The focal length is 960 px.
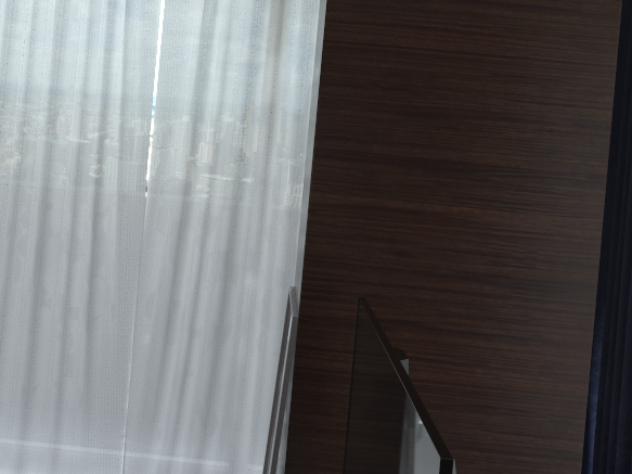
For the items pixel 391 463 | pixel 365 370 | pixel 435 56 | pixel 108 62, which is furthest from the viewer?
pixel 108 62

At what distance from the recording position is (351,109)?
2.61 metres

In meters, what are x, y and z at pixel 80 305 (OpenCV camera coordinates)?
(-1.07, 0.31, 4.36)

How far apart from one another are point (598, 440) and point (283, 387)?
2192 mm

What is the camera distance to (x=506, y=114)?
8.64ft

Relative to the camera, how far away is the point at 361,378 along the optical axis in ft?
7.81

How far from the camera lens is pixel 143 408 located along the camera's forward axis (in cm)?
441

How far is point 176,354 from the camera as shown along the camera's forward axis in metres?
4.40

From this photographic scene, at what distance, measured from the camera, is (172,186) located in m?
4.33

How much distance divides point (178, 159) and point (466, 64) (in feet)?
6.56

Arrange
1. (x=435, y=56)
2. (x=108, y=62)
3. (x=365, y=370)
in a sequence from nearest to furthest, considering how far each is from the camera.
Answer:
(x=365, y=370) < (x=435, y=56) < (x=108, y=62)

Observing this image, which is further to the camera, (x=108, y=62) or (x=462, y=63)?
(x=108, y=62)

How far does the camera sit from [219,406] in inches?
174

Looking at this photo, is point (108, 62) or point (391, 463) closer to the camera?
point (391, 463)

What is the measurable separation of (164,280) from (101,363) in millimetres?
472

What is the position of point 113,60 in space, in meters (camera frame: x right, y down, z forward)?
(-0.91, -0.79, 4.19)

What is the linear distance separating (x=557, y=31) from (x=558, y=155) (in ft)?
1.10

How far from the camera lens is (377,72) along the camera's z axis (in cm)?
260

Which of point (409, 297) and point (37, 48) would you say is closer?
point (409, 297)

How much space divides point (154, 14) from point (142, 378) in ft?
5.40

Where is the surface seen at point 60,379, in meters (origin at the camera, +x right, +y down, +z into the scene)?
(-1.16, 0.64, 4.35)

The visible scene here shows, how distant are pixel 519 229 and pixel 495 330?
11.0 inches

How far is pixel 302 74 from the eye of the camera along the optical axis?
4216mm
